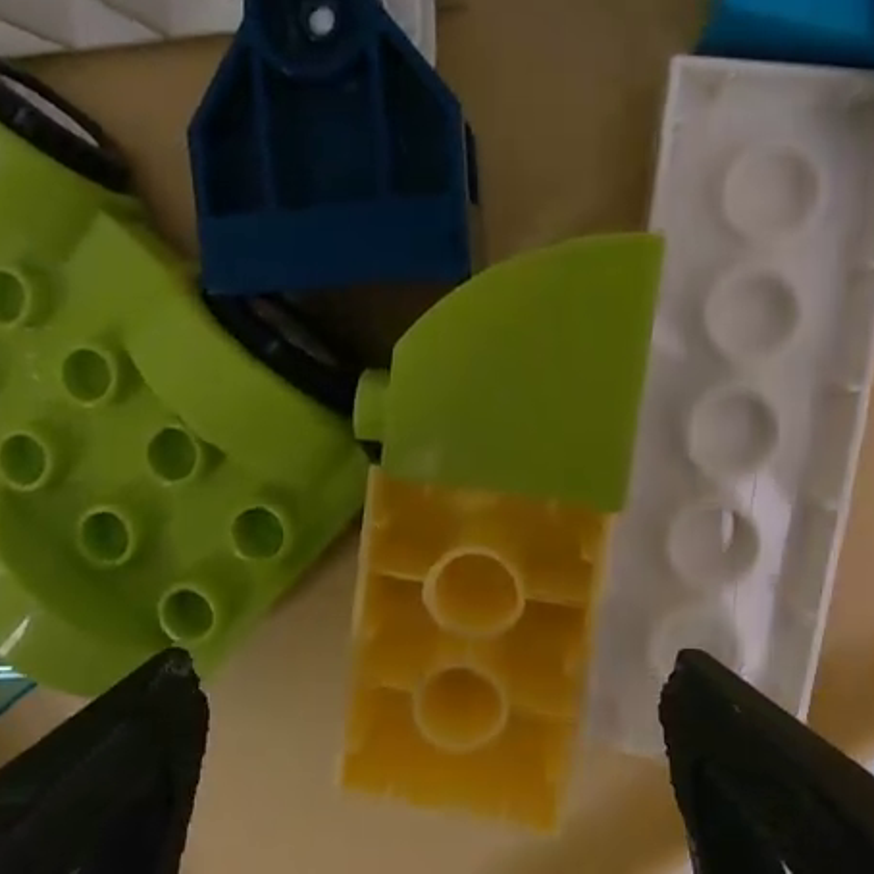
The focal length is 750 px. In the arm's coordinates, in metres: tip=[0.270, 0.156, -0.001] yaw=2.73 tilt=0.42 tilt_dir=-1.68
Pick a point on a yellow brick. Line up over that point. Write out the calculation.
Yellow brick: pixel (459, 769)
Where the gripper would land: (454, 614)
Gap right in the picture ≈ 0.004 m
Gap up in the picture ≈ -0.011 m
Picture right, in the arm's axes = (cos(yaw), sin(yaw)) = (cos(2.73), sin(2.73)) = (-0.916, 0.400)
Picture up, in the arm's axes = (-sin(yaw), cos(yaw)) = (-0.400, -0.916)
Move = gap right × picture right + gap up × picture up = 0.004 × (-0.916, 0.400) + (-0.011) × (-0.400, -0.916) = (0.001, 0.012) m
Target = tip + move = (0.270, 0.156) + (0.001, 0.012) = (0.271, 0.168) m
Length of the move = √(0.001² + 0.012²) = 0.012 m
Lined up before moving (within 0.02 m)? 0.012 < 0.02, so yes
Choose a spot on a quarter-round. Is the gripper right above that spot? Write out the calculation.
Quarter-round: pixel (536, 362)
Where the gripper would land: (454, 614)
Gap right in the picture ≈ 0.013 m
Gap up in the picture ≈ 0.042 m
Picture right, in the arm's axes = (cos(yaw), sin(yaw)) = (cos(2.73), sin(2.73)) = (-0.916, 0.400)
Picture up, in the arm's axes = (-sin(yaw), cos(yaw)) = (-0.400, -0.916)
Move = gap right × picture right + gap up × picture up = 0.013 × (-0.916, 0.400) + 0.042 × (-0.400, -0.916) = (-0.029, -0.033) m
Target = tip + move = (0.270, 0.156) + (-0.029, -0.033) = (0.241, 0.123) m
Length of the move = √((-0.029)² + (-0.033)²) = 0.044 m
Lined up (within 0.02 m)? 0.044 ≥ 0.02, so no
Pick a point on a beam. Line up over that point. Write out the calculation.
Beam: pixel (738, 434)
Where the gripper would land: (454, 614)
Gap right in the picture ≈ 0.042 m
Gap up in the picture ≈ 0.031 m
Picture right, in the arm's axes = (cos(yaw), sin(yaw)) = (cos(2.73), sin(2.73)) = (-0.916, 0.400)
Picture up, in the arm's axes = (-sin(yaw), cos(yaw)) = (-0.400, -0.916)
Move = gap right × picture right + gap up × picture up = 0.042 × (-0.916, 0.400) + 0.031 × (-0.400, -0.916) = (-0.051, -0.012) m
Target = tip + move = (0.270, 0.156) + (-0.051, -0.012) = (0.219, 0.144) m
Length of the move = √((-0.051)² + (-0.012)²) = 0.052 m
Lined up before moving (within 0.02 m)? 0.052 ≥ 0.02, so no
